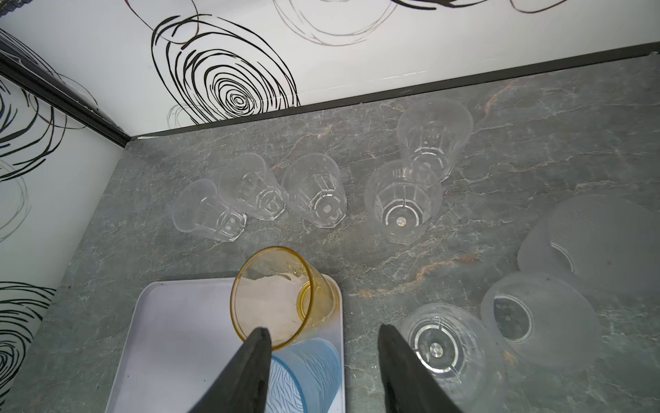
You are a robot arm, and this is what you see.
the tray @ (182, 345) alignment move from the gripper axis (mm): 221 left / 267 down
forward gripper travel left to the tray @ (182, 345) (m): 0.18
